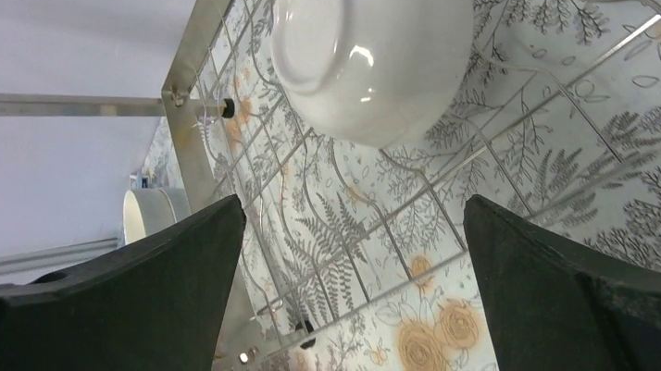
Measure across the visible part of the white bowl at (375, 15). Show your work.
True span ≈ 9.6 cm
Opposite edges: (274, 11), (467, 59)
Span in pixels = √((467 - 274)² + (59 - 11)²) = 199 px
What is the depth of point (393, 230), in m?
0.28
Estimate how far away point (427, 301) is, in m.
0.26
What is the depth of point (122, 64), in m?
0.55
